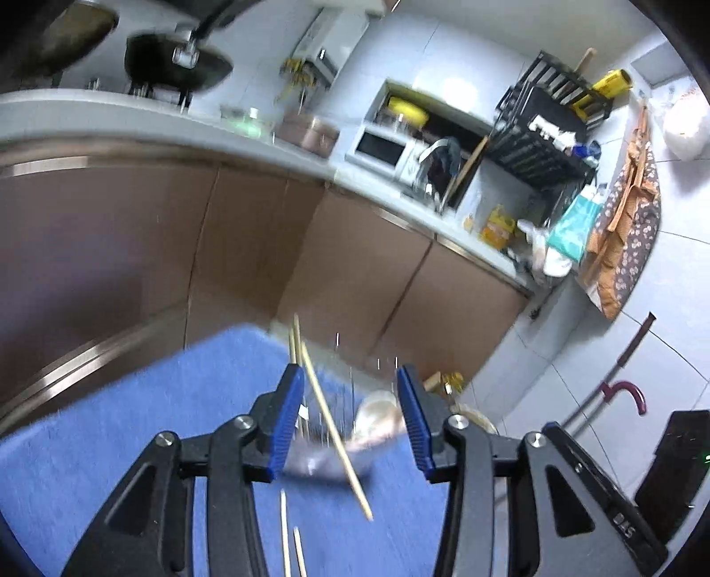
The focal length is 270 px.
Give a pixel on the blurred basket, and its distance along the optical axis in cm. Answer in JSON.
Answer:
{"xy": [329, 462], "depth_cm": 27.5}

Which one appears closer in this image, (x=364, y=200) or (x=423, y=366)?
(x=364, y=200)

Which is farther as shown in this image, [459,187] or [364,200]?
[459,187]

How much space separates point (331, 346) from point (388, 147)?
1074mm

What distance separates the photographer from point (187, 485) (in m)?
0.058

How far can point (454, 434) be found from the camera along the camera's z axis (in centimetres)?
7.3

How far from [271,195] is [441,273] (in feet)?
2.090

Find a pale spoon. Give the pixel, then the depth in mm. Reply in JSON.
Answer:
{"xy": [377, 415], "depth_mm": 296}

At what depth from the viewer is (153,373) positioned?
30.0 cm

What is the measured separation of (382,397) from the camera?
0.303m

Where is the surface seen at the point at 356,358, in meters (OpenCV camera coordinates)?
(0.023, 0.255, 1.151)

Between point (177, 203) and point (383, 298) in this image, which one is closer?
point (177, 203)

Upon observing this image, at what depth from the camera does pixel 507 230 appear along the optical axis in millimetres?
1214

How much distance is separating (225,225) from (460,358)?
96.1cm

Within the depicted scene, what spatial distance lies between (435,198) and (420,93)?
687 millimetres

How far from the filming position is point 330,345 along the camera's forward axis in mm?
1166

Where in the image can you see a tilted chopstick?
(337, 440)

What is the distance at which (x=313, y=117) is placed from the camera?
1.077 metres

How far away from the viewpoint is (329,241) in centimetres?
102.1

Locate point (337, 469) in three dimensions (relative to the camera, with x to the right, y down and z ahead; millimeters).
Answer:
(-18, 207, 283)
